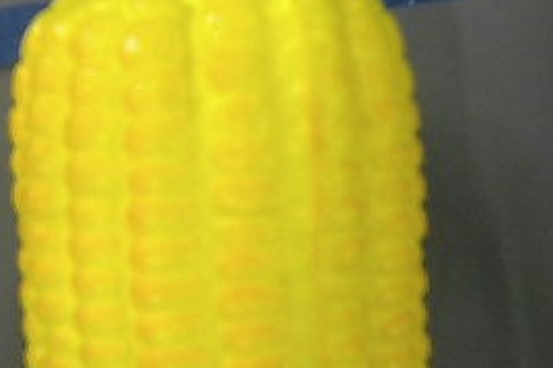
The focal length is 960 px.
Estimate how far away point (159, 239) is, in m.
0.103
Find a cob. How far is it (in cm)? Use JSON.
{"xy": [220, 348], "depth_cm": 10.3}
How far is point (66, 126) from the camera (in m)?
0.108
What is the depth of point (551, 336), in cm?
15.1
